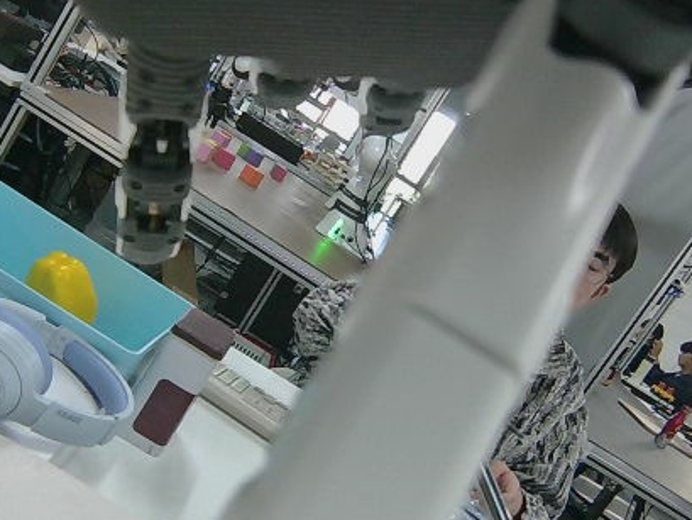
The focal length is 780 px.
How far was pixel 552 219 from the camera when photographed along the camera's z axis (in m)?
0.069

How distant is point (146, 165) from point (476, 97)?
0.353 ft

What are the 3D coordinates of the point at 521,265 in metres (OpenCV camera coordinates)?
(0.015, 0.000, 0.068)

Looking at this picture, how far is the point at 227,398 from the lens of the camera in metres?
0.900

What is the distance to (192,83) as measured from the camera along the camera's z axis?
145 mm

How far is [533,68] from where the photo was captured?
2.78 inches

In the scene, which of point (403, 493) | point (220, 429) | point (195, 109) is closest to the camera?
point (403, 493)

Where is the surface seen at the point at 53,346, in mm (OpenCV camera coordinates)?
(-259, 76, 683)

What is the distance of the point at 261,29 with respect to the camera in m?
0.093

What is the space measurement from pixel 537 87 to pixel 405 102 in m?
0.098

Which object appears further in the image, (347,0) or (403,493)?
(347,0)

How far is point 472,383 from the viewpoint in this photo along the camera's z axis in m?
0.068

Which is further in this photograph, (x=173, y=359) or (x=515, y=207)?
(x=173, y=359)

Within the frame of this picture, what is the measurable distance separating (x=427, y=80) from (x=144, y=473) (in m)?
0.678

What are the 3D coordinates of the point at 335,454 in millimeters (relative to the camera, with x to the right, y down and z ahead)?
(-1, 17, 67)

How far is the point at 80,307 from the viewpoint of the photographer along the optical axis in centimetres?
82.2

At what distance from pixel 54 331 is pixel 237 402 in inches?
10.47

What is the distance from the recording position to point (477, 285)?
0.223 ft

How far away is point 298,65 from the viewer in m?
0.099

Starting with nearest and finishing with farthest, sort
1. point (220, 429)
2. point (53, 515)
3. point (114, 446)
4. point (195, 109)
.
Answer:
1. point (195, 109)
2. point (53, 515)
3. point (114, 446)
4. point (220, 429)

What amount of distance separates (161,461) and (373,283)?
72.6 cm

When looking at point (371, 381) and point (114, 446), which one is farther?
point (114, 446)
